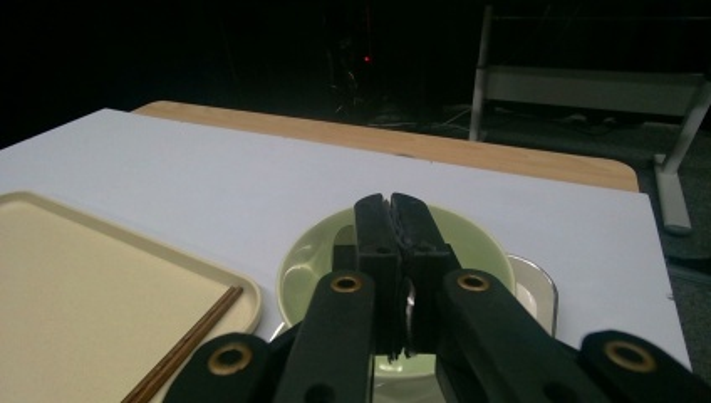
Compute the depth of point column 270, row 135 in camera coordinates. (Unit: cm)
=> Looks like 49.6 cm.
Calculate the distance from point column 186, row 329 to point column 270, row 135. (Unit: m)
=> Around 0.305 m.
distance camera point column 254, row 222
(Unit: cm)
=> It's roughly 34.6 cm from the lens.
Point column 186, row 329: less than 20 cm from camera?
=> no
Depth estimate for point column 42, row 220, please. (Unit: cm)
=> Roughly 36.9 cm.
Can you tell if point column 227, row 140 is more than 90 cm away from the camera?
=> no
